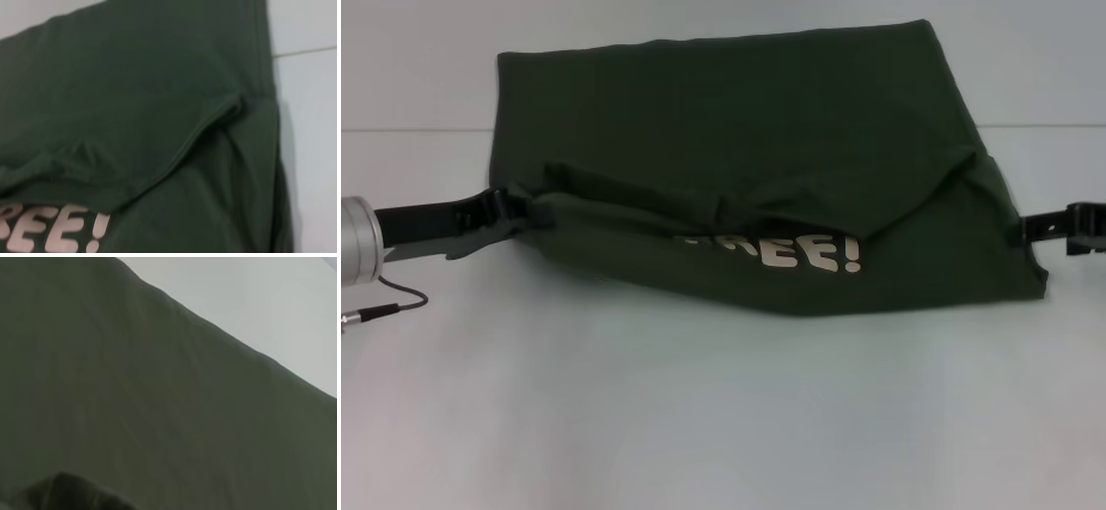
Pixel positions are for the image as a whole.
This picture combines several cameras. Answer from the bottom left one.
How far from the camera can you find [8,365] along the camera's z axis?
0.342m

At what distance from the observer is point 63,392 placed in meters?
0.361

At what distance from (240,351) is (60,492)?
31.8cm

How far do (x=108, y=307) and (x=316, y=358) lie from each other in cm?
35.7

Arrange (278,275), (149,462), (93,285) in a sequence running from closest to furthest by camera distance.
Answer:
(149,462) < (93,285) < (278,275)

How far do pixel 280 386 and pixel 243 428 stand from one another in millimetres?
119

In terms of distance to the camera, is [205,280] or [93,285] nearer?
[93,285]

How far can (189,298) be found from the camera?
0.575m

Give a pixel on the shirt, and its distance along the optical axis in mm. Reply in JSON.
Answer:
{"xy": [109, 407], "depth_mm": 385}

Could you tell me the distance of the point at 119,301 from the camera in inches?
18.54

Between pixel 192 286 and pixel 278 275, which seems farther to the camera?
pixel 278 275

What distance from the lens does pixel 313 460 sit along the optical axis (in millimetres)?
559

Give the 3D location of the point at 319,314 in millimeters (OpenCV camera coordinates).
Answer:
(188, -86, 867)

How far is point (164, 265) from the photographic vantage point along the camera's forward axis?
57.5 cm

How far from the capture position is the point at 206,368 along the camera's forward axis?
0.511 meters

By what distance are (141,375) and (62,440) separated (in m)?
0.107

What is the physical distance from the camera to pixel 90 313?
43.3cm

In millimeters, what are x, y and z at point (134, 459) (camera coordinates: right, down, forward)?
(-19, 42, 373)
